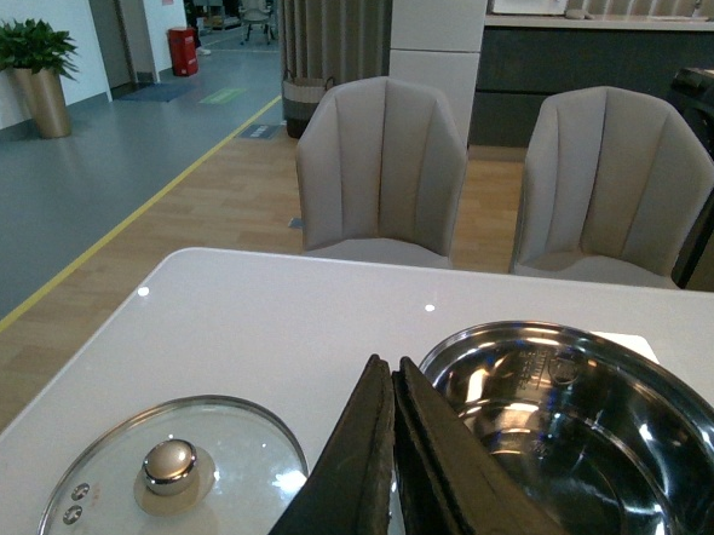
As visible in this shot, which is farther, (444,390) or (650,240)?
(650,240)

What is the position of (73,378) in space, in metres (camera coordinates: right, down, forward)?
(-0.354, 0.138, 0.589)

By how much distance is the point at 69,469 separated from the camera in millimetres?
457

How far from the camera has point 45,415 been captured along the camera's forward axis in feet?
1.758

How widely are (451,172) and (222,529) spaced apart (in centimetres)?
111.3

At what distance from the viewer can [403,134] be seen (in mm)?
1389

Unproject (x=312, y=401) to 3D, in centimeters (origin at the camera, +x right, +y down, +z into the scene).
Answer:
(-5.2, 15.7, 56.5)

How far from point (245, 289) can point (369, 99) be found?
0.809 metres

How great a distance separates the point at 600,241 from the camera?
146.4 centimetres

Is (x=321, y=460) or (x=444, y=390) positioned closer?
(x=321, y=460)

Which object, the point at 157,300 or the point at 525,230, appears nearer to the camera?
the point at 157,300

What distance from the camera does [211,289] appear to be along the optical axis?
767mm

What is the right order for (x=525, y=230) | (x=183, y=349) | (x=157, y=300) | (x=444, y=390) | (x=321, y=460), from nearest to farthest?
1. (x=321, y=460)
2. (x=444, y=390)
3. (x=183, y=349)
4. (x=157, y=300)
5. (x=525, y=230)

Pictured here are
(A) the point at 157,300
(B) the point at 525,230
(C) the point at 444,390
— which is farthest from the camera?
(B) the point at 525,230

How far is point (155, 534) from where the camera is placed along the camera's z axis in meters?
0.412

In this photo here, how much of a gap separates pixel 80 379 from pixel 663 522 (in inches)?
24.39

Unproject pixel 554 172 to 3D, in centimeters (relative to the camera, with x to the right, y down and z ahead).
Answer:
(54.5, -26.2, 134.4)

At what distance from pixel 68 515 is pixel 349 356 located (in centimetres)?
34.5

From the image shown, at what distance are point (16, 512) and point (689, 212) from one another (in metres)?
1.541

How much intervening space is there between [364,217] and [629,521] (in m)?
1.211

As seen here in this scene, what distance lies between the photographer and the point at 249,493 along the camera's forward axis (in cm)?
45.6

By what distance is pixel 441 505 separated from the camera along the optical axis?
6.6 cm

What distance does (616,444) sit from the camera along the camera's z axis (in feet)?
1.359
